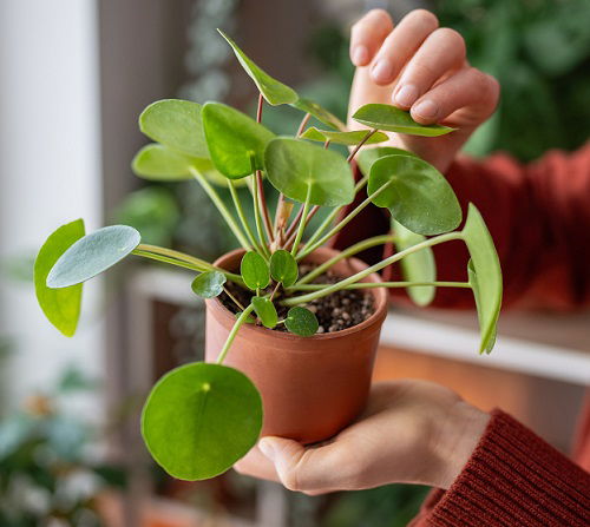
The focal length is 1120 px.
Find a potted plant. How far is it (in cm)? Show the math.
Location: (276, 277)
Edge pixels: (142, 419), (436, 125)
Size in pixels = sqrt((436 - 142)^2 + (419 - 125)^2) = 416 px
Actual size: about 20.6 cm
Depth = focal length * actual size / size in pixels = 1120 * 20.6 / 416 = 55.5 cm
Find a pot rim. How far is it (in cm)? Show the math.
Location: (319, 336)
Edge pixels: (210, 308), (385, 305)
Size in pixels = sqrt((385 - 210)^2 + (308 - 305)^2) = 175 px
Actual size: about 8.9 cm
Depth = focal length * actual size / size in pixels = 1120 * 8.9 / 175 = 57.0 cm
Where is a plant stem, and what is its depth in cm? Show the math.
Location: (388, 284)
Edge pixels: (289, 289), (469, 284)
Size in pixels = sqrt((469 - 289)^2 + (289 - 284)^2) = 180 px
Actual size: about 9.2 cm
Depth = focal length * actual size / size in pixels = 1120 * 9.2 / 180 = 57.2 cm
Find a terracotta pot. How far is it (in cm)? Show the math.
Location: (302, 363)
Edge pixels: (208, 314), (366, 396)
Size in pixels = sqrt((366 - 208)^2 + (396 - 314)^2) = 178 px
Actual size: about 9.2 cm
Depth = focal length * actual size / size in pixels = 1120 * 9.2 / 178 = 57.9 cm
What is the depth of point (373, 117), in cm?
53.0
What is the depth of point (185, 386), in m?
0.51
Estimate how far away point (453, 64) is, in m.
0.62
